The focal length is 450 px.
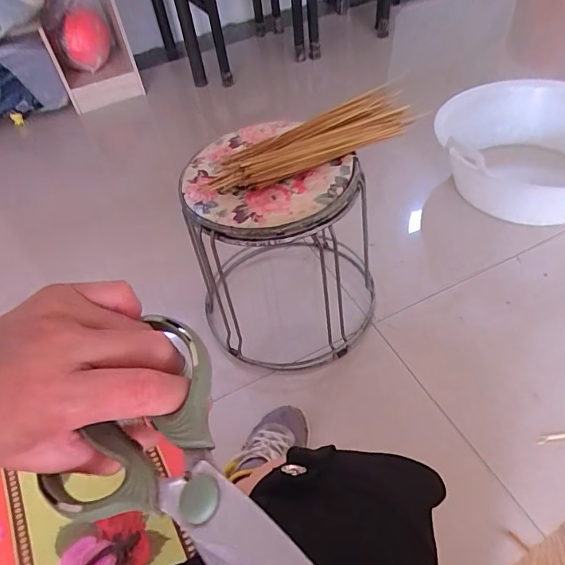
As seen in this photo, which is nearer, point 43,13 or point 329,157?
point 329,157

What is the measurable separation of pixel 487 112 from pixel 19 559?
1.412 metres

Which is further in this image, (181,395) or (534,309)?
(534,309)

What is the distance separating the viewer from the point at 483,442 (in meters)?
0.736

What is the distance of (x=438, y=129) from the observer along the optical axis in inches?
50.20

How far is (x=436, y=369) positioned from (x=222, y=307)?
0.412 m

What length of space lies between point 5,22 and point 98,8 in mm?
302

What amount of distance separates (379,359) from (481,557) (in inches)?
13.60

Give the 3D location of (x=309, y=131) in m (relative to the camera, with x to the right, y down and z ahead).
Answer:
(0.044, -0.249, 0.736)

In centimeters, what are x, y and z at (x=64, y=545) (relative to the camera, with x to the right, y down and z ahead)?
(-33.2, 40.1, 67.9)

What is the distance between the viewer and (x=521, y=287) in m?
0.933

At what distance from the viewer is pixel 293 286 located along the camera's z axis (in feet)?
3.498

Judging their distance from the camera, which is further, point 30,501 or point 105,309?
point 30,501

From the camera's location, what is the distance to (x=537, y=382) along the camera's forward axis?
0.774m

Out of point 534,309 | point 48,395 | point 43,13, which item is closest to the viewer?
point 48,395

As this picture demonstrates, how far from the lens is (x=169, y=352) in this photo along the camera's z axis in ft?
0.723

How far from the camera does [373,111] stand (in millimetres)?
805

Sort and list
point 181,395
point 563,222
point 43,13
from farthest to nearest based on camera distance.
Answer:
point 43,13 > point 563,222 > point 181,395

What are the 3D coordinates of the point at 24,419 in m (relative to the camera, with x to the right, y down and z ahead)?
(-0.109, 0.058, 0.188)

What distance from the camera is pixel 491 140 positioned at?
1.260m

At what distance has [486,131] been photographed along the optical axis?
125.2 cm

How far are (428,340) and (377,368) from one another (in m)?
0.113

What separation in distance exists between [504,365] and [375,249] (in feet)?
1.295
